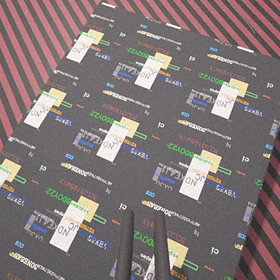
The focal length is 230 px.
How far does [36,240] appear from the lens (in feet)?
0.42

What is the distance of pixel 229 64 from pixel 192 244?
0.385 ft

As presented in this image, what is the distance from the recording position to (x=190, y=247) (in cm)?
12.0

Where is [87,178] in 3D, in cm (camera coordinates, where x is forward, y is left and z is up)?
(13.6, 3.1, -2.3)

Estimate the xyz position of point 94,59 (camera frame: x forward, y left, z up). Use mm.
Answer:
(163, 32, 57)

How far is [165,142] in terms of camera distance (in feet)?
0.46

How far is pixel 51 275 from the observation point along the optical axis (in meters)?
0.12

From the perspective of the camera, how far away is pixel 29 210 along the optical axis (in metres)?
0.13

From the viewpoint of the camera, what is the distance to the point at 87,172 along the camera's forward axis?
0.450 ft

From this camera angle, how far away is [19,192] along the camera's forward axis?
0.14m

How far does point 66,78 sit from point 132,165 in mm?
78

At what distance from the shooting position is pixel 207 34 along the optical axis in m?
0.20

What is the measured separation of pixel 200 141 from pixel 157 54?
70 millimetres

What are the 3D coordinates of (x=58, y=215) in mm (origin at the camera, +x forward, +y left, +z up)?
(131, 46, -43)

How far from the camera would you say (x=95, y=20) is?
17.4 centimetres
